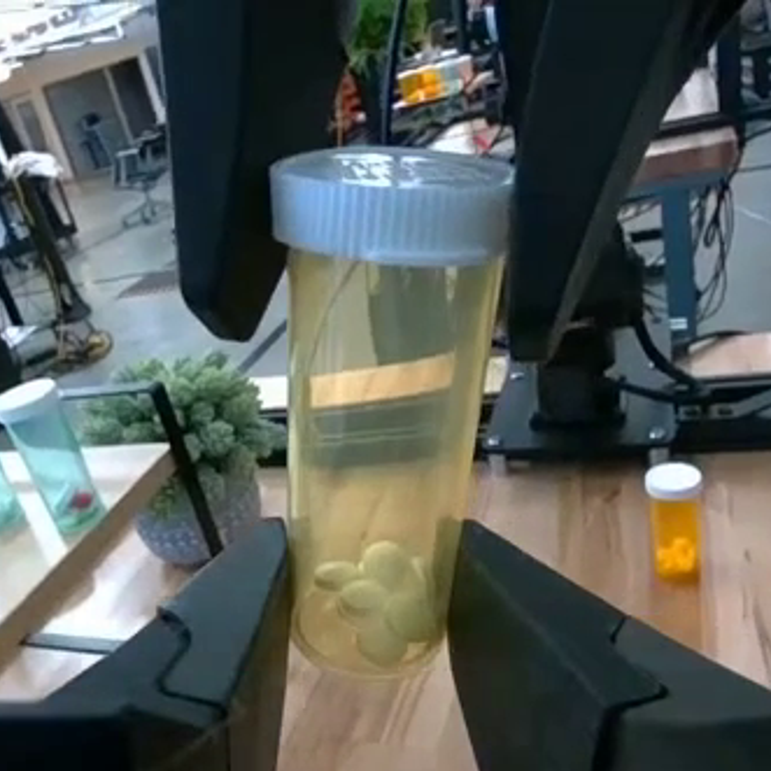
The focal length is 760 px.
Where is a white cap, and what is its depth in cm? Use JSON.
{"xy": [380, 206], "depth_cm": 7.5}
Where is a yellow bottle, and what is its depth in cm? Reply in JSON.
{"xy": [674, 481], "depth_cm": 38.6}
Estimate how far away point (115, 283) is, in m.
5.314
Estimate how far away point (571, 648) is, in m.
0.068
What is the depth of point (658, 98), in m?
0.083
